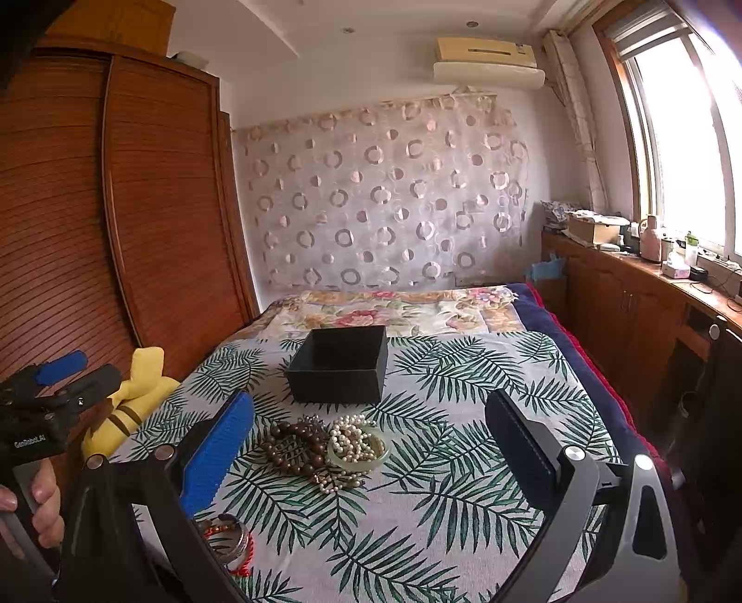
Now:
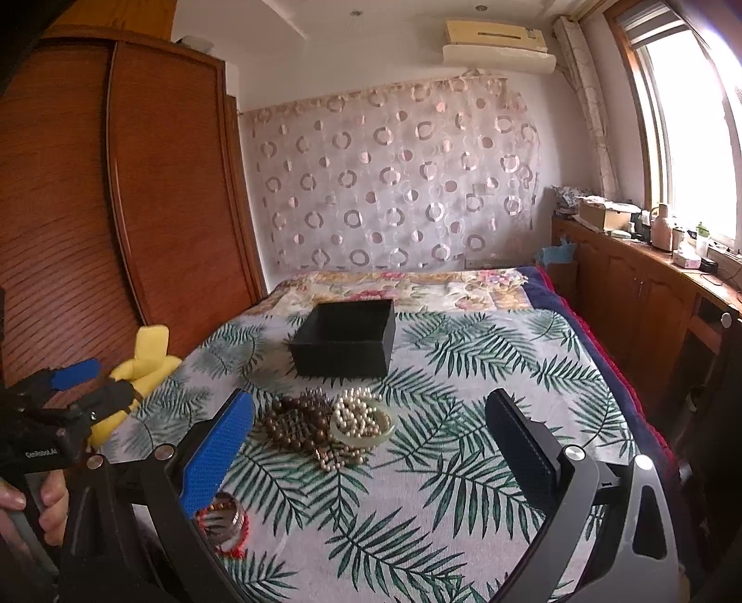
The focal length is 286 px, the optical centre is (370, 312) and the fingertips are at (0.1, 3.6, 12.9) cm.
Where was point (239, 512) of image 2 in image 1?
[244, 533]
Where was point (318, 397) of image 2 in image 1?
[315, 423]
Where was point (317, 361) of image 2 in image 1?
[312, 387]
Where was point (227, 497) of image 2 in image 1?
[231, 518]
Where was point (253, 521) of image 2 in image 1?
[257, 541]
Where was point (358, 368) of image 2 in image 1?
[352, 394]
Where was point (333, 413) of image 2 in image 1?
[330, 439]
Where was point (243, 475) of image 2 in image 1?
[245, 498]
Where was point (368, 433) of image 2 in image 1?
[364, 457]
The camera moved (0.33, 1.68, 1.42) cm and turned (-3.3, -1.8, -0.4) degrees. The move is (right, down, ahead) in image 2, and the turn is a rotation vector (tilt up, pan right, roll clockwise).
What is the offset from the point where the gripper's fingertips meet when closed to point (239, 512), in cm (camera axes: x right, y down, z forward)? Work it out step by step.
Match in image 1: (244, 533)
Lens distortion: too large to triangulate
Depth ~ 19.5 cm
Right of the camera ~ -12.0 cm
Down from the camera ~ 18.4 cm
From the fingertips = (right, down, depth) - fingertips = (-12.0, 18.4, 19.5) - (0.1, 3.6, 12.9) = (-12.1, 14.8, 6.6) cm
Between the fingers? no
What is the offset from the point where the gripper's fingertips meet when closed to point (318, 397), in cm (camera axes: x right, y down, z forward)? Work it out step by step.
Match in image 1: (315, 423)
Lens distortion: small
Corrected for the turn = (315, 423) rotated by (3.3, 1.8, 0.4) degrees = (325, 404)
Parallax in x = 325 - 318 = 7 px, too small to triangulate
Depth ~ 32.4 cm
Right of the camera ~ -6.0 cm
Down from the camera ~ 10.1 cm
From the fingertips = (right, down, depth) - fingertips = (-6.0, 10.1, 32.4) - (0.1, 3.6, 12.9) = (-6.1, 6.5, 19.5) cm
Between the fingers? no
